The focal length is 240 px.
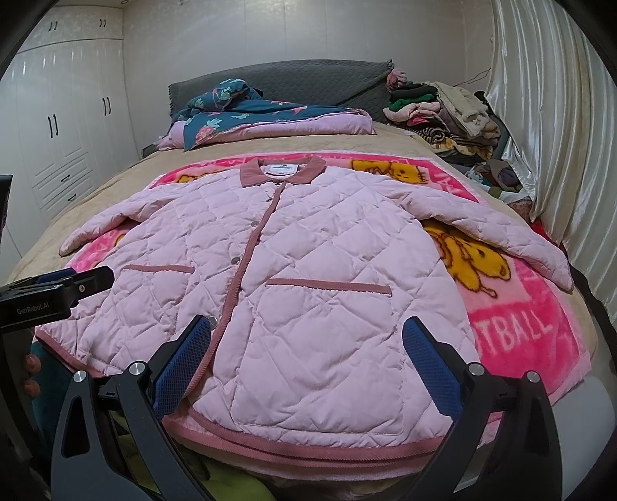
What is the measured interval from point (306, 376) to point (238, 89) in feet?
5.783

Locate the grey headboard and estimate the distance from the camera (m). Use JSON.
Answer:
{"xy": [293, 81], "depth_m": 1.725}

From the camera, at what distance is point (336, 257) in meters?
0.294

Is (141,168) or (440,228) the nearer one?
(440,228)

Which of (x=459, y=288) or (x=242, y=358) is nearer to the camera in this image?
(x=242, y=358)

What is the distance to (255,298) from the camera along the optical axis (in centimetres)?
23.8

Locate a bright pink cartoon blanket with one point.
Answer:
(513, 332)

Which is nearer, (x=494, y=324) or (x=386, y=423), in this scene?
(x=386, y=423)

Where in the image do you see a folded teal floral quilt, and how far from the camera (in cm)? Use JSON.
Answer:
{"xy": [247, 112], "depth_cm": 138.9}

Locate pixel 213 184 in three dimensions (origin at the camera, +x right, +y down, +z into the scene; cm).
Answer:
(-24.0, -17.5, 55.2)

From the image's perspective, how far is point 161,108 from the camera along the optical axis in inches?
76.35

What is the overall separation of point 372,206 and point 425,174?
364 millimetres

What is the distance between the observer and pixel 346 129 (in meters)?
1.266

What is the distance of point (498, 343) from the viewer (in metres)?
0.209

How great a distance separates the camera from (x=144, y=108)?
1903 millimetres

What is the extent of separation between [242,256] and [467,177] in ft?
5.681

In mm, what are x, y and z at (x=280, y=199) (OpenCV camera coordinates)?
(-52, -101, 442)

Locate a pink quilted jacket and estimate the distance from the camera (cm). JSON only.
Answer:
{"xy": [316, 270], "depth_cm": 27.6}

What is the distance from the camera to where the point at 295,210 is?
0.407m

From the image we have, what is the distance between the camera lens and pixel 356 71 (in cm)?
165.8

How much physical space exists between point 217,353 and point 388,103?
230.4 centimetres
